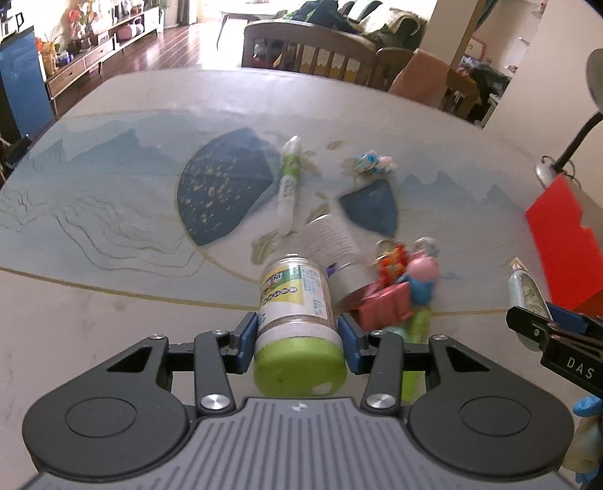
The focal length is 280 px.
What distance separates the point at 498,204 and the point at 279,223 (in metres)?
0.347

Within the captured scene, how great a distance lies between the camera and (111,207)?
23.7 centimetres

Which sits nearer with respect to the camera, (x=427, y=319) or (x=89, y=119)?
(x=427, y=319)

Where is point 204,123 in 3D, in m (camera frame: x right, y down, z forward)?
(-0.125, -0.170, 0.332)

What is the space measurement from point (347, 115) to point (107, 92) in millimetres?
432

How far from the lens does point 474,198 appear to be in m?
0.348

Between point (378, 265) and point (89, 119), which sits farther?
point (89, 119)

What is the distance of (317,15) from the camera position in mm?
1415

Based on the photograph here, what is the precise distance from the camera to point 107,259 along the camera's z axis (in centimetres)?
20.7

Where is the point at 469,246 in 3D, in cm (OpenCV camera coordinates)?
(20.0, -0.7, 29.1)

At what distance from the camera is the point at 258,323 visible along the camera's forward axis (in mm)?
129

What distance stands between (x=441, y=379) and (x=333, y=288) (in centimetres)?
13.8

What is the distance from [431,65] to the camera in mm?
749

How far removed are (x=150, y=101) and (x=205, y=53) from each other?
2.774m

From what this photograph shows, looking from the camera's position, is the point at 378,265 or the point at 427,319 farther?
the point at 378,265

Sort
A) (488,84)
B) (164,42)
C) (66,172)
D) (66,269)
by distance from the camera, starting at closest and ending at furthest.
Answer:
(66,269)
(66,172)
(488,84)
(164,42)

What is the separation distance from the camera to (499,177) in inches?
16.15

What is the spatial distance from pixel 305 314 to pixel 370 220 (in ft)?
0.608

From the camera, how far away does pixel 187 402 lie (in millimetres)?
162

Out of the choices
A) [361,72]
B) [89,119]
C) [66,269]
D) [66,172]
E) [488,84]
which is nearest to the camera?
[66,269]

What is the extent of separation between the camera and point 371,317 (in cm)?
20.1

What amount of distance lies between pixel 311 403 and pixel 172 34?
14.438ft

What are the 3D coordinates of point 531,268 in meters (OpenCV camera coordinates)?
(0.324, 0.022, 0.297)
